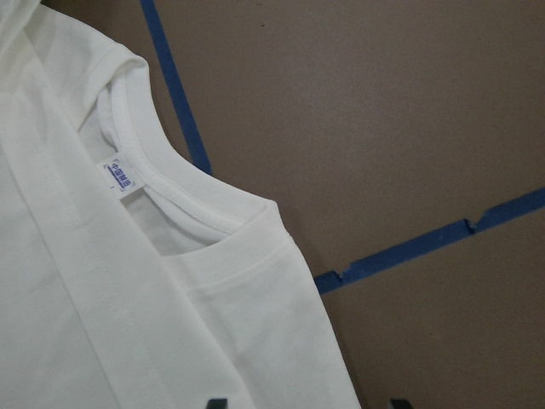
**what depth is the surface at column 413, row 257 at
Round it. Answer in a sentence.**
The photo places the surface at column 413, row 257 at a depth of 21 centimetres.

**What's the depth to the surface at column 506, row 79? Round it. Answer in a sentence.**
The surface at column 506, row 79 appears at a camera distance of 24 centimetres.

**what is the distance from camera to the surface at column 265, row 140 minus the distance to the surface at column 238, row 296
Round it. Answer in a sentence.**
The depth gap between the surface at column 238, row 296 and the farther surface at column 265, row 140 is 4 centimetres.

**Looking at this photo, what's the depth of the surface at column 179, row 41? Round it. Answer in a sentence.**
From the viewpoint of this photo, the surface at column 179, row 41 is 28 centimetres away.

